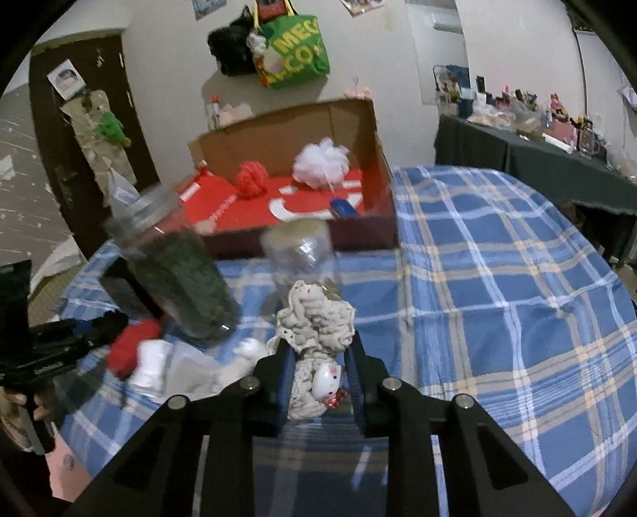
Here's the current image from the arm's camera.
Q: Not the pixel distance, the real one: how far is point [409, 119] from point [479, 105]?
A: The direct distance between point [409, 119] and point [479, 105] works out to 40.2 cm.
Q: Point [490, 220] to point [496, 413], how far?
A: The distance from point [490, 220] to point [496, 413] is 23.3 cm.
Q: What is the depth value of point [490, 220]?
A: In this image, the depth of point [490, 220] is roughly 24.2 cm.
